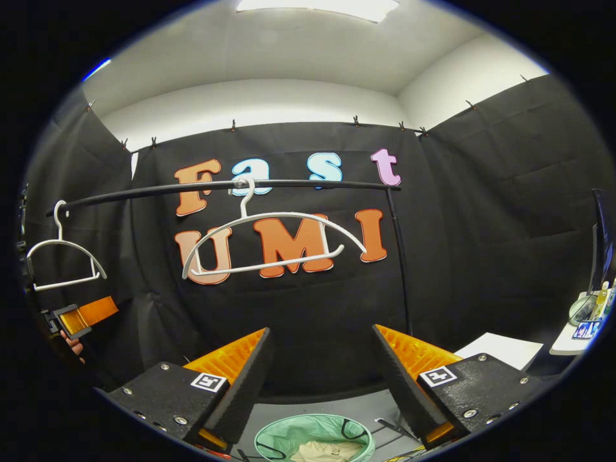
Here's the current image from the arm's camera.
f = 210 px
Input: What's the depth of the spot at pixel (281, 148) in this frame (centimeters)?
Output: approx. 112.8 centimeters
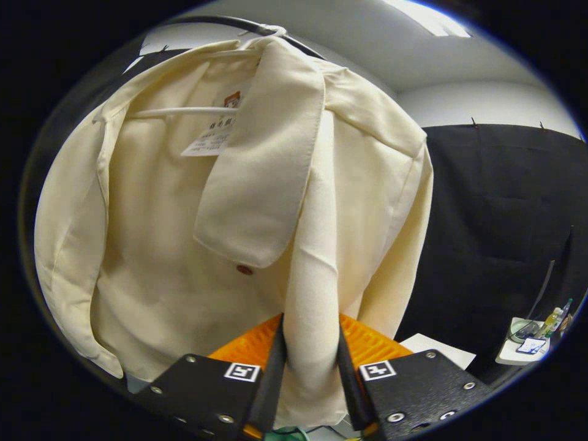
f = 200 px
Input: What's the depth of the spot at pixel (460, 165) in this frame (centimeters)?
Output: approx. 96.6 centimeters
